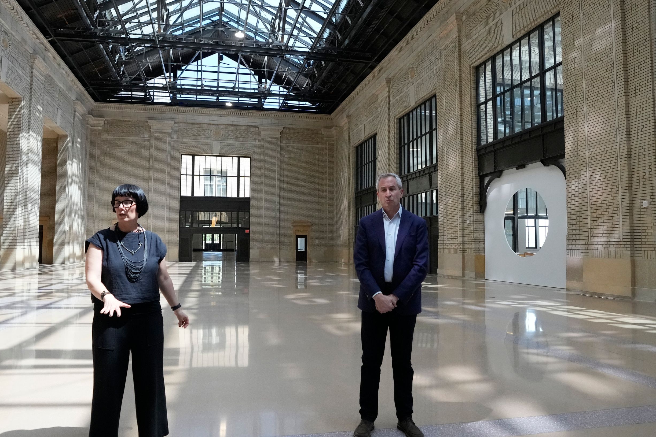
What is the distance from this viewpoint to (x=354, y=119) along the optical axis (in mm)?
32276

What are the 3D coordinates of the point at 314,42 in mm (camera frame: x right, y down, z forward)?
(-685, -8422, 25474)

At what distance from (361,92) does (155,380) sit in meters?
28.7

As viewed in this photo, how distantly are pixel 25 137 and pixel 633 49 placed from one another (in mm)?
21164

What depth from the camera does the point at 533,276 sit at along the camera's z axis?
15623 mm

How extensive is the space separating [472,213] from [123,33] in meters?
17.1

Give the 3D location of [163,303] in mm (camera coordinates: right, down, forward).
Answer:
(-3170, 1630, 10040)

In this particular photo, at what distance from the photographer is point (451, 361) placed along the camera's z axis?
549 centimetres

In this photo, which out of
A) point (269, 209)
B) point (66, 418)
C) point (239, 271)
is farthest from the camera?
point (269, 209)

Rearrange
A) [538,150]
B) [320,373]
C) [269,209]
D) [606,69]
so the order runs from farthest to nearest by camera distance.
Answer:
1. [269,209]
2. [538,150]
3. [606,69]
4. [320,373]

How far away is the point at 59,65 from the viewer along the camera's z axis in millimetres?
25132

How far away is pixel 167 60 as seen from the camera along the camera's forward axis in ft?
103

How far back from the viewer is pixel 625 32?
12234 millimetres

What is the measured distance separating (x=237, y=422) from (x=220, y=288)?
1089 centimetres

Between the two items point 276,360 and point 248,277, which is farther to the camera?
point 248,277

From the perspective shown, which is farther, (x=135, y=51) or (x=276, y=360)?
(x=135, y=51)

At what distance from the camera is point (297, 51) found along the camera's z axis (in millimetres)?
24862

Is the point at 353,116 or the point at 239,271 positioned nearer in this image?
the point at 239,271

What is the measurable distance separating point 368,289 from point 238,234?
32530 millimetres

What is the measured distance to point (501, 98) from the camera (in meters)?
17.3

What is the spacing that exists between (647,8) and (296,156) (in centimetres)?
2611

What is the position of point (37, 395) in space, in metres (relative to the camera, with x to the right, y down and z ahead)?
(-2.30, 1.40, 4.06)

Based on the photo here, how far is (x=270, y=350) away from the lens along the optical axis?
5.94 meters
